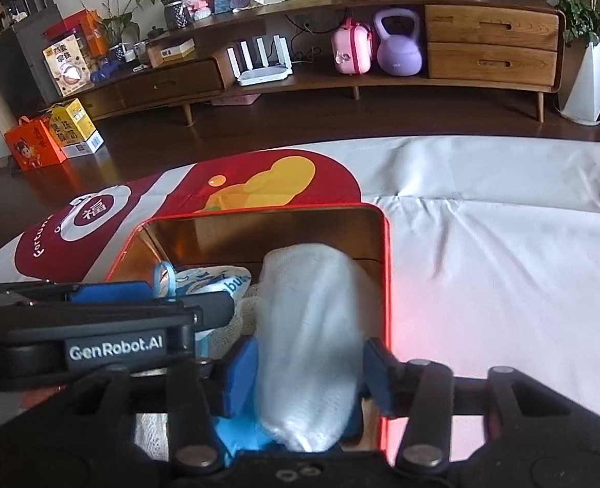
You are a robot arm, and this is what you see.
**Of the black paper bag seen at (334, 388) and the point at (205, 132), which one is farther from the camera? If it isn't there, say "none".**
none

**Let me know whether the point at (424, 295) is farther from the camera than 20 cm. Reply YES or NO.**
YES

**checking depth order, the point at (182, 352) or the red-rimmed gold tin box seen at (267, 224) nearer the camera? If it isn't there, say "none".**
The point at (182, 352)

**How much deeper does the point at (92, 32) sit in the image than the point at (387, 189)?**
About 130.6 cm

